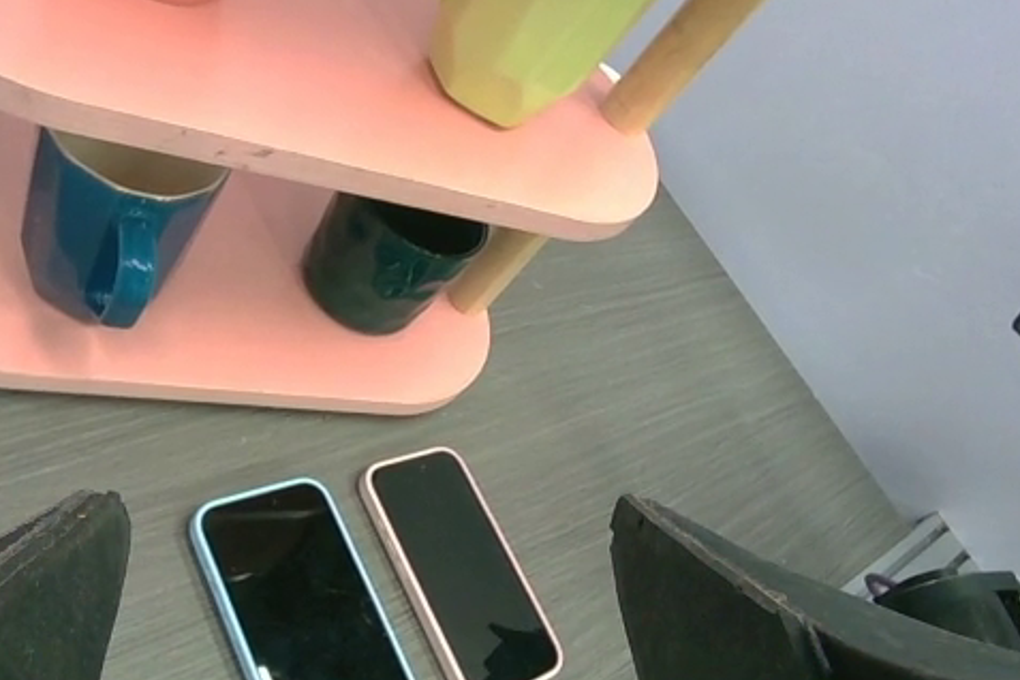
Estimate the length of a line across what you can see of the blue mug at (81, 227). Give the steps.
Actual size ~ 7.4 cm
Opposite edges: (23, 215), (182, 250)
Size in pixels = sqrt((182 - 23)**2 + (250 - 215)**2) = 163 px
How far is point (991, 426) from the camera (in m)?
0.731
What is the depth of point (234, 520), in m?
0.429
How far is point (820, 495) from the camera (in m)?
0.719
